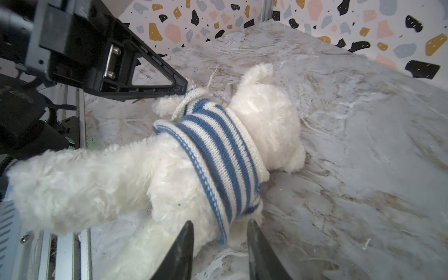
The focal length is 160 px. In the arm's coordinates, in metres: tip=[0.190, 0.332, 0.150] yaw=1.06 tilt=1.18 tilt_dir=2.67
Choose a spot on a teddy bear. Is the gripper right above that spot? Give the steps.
Teddy bear: at (195, 171)
Where the gripper would land: (228, 256)
Gap right in the picture ≈ -0.020 m
Gap up in the picture ≈ 0.042 m
Picture right, in the arm's axes = (cos(yaw), sin(yaw)) = (cos(1.06), sin(1.06)) = (0.489, 0.872)
Picture up, in the arm's axes = (-sin(yaw), cos(yaw)) = (-0.872, 0.489)
Move = gap right · picture right + gap up · picture up = -0.020 · (0.489, 0.872) + 0.042 · (-0.872, 0.489) = (-0.046, 0.003) m
New position = tip + move = (0.190, 0.332) + (-0.046, 0.003) = (0.144, 0.335) m
Distance to move = √((-0.046)² + 0.003²) = 0.046 m
Lined up (within 0.02 m)? 0.046 ≥ 0.02, so no
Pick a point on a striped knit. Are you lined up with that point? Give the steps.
Striped knit: at (210, 133)
Where the gripper would land: (228, 256)
Gap right in the picture ≈ -0.007 m
Gap up in the picture ≈ 0.070 m
Picture right, in the arm's axes = (cos(yaw), sin(yaw)) = (cos(1.06), sin(1.06)) = (0.489, 0.872)
Picture up, in the arm's axes = (-sin(yaw), cos(yaw)) = (-0.872, 0.489)
Move = gap right · picture right + gap up · picture up = -0.007 · (0.489, 0.872) + 0.070 · (-0.872, 0.489) = (-0.064, 0.028) m
New position = tip + move = (0.190, 0.332) + (-0.064, 0.028) = (0.126, 0.360) m
Distance to move = √((-0.064)² + 0.028²) = 0.070 m
Lined up (within 0.02 m)? 0.070 ≥ 0.02, so no
